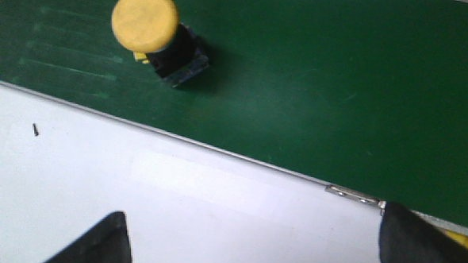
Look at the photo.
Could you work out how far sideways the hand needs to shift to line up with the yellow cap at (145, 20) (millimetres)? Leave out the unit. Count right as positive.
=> -65
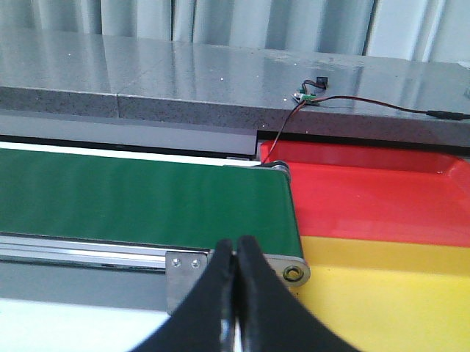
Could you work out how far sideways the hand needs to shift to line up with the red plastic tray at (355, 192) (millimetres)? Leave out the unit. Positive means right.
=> 172
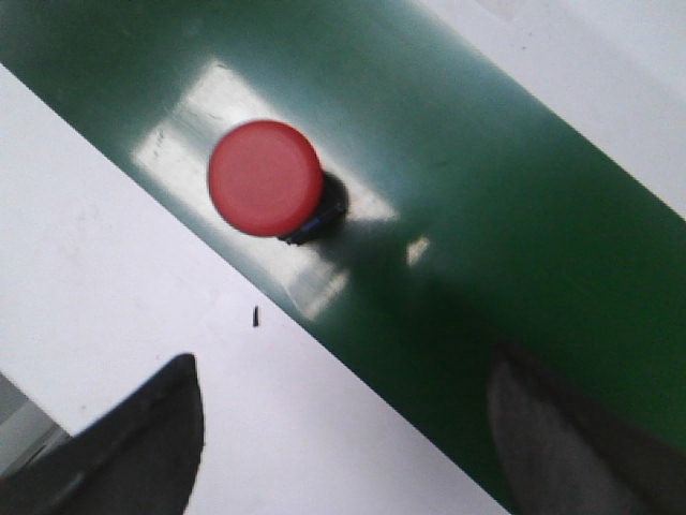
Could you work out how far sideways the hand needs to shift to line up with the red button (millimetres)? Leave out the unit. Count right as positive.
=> -23
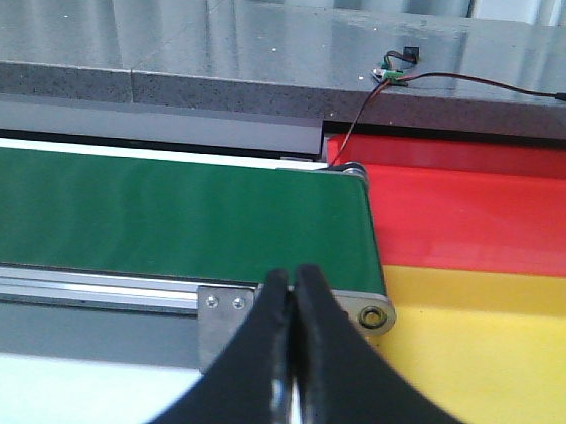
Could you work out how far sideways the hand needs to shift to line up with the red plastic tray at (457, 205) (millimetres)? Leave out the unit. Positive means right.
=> 174
